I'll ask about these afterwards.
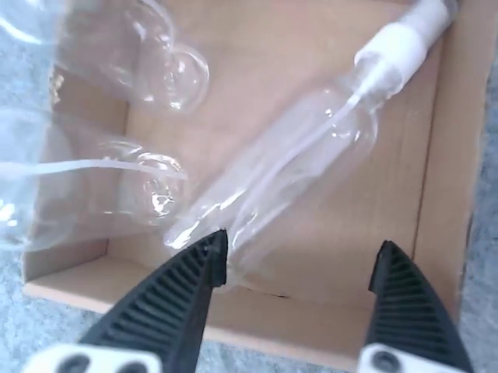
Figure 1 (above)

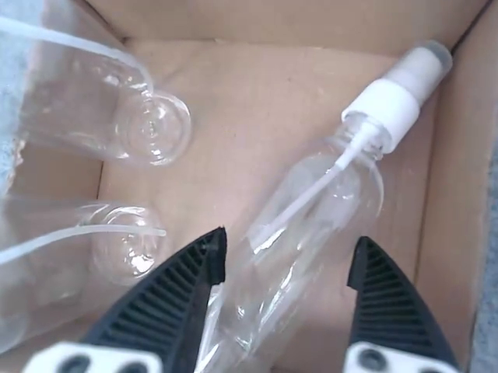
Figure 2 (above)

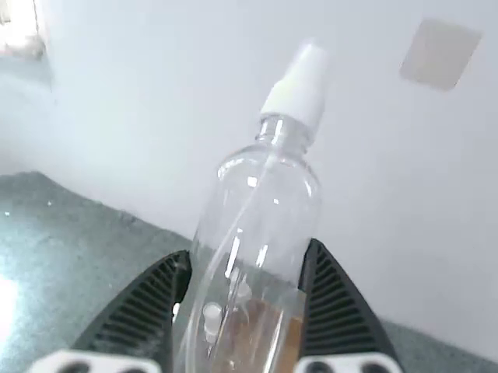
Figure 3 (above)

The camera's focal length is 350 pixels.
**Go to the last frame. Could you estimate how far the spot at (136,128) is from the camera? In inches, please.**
22.8

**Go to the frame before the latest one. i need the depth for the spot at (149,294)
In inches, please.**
3.8

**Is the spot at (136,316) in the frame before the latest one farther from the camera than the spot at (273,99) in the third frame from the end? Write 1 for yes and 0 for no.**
0

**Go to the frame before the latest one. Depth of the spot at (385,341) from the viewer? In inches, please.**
3.3

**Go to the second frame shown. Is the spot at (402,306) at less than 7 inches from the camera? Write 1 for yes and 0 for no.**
1

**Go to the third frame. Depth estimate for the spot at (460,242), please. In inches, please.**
17.4

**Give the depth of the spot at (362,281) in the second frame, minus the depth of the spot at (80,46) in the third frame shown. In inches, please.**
-17.3

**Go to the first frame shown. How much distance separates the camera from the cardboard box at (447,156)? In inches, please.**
5.5

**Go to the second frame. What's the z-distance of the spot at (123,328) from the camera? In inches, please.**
3.4

